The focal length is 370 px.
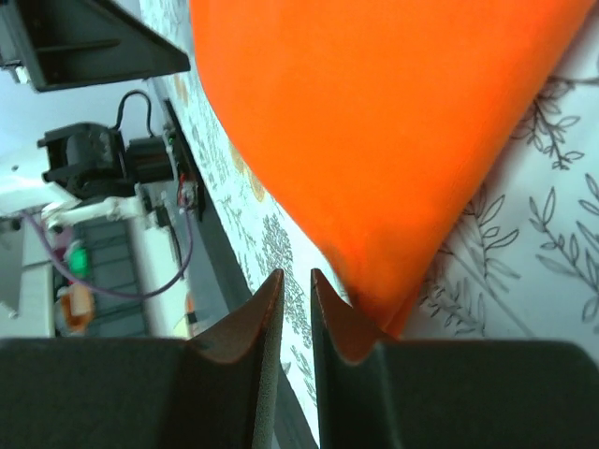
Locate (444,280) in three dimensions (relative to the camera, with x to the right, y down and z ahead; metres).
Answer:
(0.042, 0.015, 0.106)

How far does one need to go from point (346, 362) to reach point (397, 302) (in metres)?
0.079

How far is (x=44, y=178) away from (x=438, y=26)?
455mm

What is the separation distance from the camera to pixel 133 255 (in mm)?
2704

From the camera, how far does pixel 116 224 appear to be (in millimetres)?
2847

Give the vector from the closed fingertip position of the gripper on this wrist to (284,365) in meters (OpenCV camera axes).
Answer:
(-0.010, 0.082, 0.121)

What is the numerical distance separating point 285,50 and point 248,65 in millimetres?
37

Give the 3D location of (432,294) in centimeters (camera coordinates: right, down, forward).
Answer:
(4.0, 2.0, 11.1)

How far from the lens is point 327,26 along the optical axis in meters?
0.113

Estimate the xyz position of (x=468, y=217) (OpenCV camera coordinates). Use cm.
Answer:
(4.3, -0.3, 9.3)

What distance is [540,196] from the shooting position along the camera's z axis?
7.5cm

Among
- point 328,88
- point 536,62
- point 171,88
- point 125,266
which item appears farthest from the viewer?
point 125,266

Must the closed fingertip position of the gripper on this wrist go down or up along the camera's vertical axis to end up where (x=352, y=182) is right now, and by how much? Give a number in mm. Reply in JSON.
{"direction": "up", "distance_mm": 34}

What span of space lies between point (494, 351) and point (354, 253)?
3.77 inches

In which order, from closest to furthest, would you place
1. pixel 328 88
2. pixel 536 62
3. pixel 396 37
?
1. pixel 536 62
2. pixel 396 37
3. pixel 328 88

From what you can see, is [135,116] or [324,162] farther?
[135,116]

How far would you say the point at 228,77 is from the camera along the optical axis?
0.625ft

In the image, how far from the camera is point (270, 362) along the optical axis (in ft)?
0.284

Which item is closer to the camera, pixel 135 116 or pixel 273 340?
pixel 273 340

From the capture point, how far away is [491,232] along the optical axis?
0.088 m

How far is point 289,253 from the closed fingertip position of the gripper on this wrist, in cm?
6.4

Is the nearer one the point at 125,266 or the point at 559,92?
the point at 559,92

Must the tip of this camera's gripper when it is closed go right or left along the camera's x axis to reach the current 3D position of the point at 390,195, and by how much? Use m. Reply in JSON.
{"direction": "right", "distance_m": 0.027}

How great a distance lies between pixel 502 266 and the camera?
8.7 cm

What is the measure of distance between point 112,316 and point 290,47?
2771mm

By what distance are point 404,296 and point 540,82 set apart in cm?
6.8

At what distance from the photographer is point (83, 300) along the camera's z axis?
8.280ft
